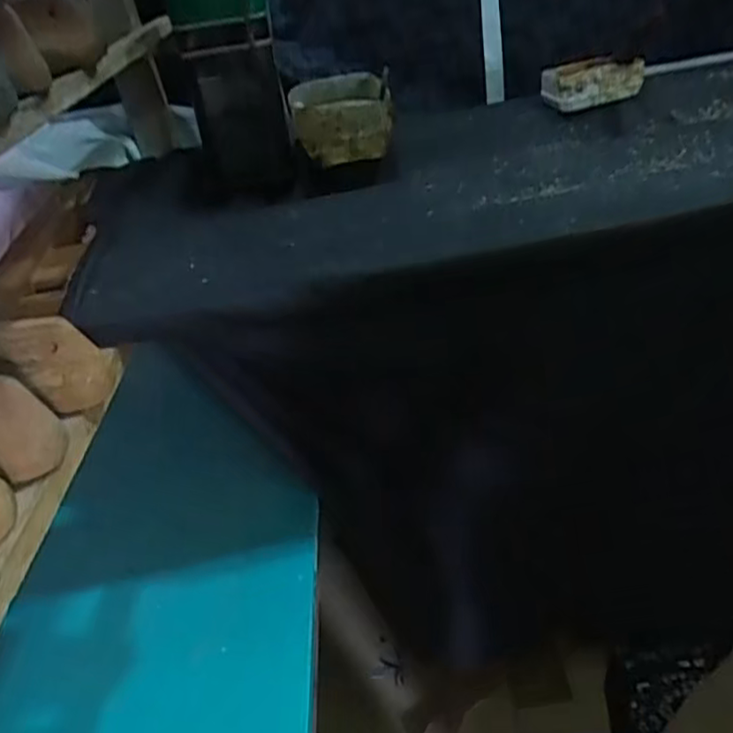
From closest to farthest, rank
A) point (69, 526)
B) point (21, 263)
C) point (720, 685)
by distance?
point (21, 263) < point (69, 526) < point (720, 685)

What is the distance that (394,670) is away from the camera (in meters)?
1.198

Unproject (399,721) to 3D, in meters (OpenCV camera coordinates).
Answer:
(0.056, 0.606, 1.153)

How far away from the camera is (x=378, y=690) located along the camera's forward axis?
3.856 ft

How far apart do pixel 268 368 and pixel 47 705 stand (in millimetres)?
351

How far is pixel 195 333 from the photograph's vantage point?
0.625 metres

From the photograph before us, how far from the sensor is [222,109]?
0.805 metres

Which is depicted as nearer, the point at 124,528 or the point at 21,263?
the point at 21,263

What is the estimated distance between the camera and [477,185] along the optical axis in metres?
0.724

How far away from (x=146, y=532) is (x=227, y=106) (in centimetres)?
51.1

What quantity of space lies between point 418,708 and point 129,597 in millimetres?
722

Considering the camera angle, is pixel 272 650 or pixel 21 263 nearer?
pixel 272 650

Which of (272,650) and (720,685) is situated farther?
(720,685)

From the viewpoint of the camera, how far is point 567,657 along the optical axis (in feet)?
3.653

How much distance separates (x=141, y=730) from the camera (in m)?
0.554

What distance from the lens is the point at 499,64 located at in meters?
1.071

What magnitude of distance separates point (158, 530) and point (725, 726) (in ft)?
3.005

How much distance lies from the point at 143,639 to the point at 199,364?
0.262m

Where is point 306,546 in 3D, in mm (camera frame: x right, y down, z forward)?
(-61, 183, 689)

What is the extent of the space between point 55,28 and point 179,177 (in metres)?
0.316

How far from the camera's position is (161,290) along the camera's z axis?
62.8cm

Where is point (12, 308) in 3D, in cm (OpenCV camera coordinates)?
(-33.5, -5.5, 64.0)

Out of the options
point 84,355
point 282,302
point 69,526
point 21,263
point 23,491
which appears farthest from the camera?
point 69,526
